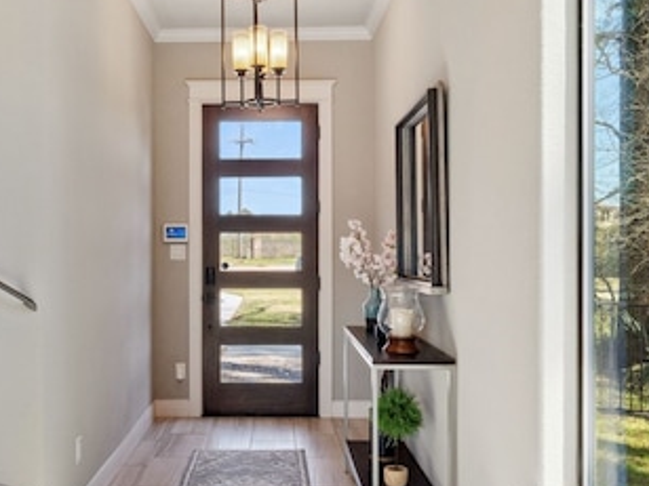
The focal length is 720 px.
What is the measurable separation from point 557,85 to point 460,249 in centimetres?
101

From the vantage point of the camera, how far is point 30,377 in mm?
2629

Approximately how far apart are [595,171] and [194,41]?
402 cm

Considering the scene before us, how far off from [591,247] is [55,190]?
6.50 ft

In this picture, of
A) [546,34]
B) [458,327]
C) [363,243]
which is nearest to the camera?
[546,34]

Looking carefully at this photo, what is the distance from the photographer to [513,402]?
7.33ft

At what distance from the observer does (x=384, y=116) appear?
490 centimetres

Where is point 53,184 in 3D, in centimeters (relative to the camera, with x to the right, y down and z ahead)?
(-108, -24, 279)

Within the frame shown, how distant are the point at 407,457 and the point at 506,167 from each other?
216cm

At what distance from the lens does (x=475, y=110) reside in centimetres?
264

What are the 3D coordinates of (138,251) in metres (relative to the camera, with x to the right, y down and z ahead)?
(-1.24, 0.06, 4.69)

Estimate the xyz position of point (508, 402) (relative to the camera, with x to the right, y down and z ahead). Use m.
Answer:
(0.56, 0.49, 2.27)

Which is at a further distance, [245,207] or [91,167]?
[245,207]

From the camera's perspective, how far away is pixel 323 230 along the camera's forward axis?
5.38 m

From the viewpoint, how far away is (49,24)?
2.75 metres

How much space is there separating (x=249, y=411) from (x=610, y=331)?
12.8 ft

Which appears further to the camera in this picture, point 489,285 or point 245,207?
point 245,207

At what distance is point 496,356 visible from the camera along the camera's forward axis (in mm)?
2418

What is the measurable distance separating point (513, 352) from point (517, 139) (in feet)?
2.08

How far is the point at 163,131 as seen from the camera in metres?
5.30

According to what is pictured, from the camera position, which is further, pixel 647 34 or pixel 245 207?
pixel 245 207

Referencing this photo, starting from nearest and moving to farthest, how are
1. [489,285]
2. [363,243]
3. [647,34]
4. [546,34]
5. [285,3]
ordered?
[647,34] → [546,34] → [489,285] → [363,243] → [285,3]

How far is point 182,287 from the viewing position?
209 inches
